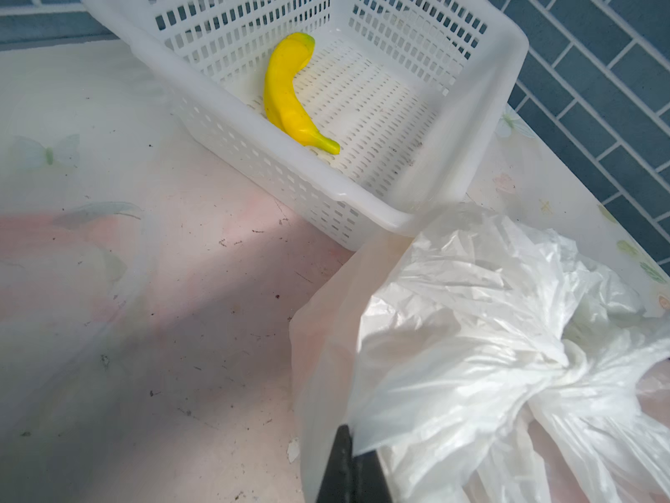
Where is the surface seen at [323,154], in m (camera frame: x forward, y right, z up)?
(0.304, -0.011, 0.094)

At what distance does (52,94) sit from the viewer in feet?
0.877

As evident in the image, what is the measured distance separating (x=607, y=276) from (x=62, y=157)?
0.380 m

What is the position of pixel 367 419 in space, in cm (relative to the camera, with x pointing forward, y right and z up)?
(8.4, 1.0, -4.9)

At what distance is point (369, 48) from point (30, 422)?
0.471 meters

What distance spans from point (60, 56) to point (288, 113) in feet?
0.696

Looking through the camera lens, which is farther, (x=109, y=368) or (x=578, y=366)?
(x=109, y=368)

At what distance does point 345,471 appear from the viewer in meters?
0.067

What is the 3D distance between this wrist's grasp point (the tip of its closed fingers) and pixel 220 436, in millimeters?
136

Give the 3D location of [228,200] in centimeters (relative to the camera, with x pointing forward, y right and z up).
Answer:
(26.2, -9.5, 4.2)

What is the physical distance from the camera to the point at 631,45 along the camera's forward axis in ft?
1.235

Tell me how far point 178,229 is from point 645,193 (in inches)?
25.34

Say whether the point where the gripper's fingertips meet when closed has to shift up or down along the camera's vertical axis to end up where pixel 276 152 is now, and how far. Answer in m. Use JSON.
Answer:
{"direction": "up", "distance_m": 0.108}

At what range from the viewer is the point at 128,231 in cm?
23.0

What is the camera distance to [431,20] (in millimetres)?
348

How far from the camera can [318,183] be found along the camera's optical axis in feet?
0.529

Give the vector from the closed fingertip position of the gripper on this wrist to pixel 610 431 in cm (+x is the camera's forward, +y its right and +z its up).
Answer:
(1.2, 10.6, -1.2)

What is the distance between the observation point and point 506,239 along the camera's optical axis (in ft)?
0.387

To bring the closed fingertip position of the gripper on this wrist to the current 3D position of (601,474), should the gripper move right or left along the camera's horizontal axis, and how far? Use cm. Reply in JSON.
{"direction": "right", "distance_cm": 10.0}

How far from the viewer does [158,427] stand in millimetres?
180

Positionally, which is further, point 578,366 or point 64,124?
point 64,124

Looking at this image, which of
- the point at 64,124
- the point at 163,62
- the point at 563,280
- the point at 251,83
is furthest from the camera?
the point at 251,83

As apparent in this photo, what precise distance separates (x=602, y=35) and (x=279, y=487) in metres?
0.637

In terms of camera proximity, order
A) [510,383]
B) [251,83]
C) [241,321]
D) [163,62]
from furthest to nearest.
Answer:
[251,83] → [241,321] → [163,62] → [510,383]

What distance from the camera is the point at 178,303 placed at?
0.215 metres

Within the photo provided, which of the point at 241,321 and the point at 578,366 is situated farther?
the point at 241,321

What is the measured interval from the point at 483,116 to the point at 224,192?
0.229 m
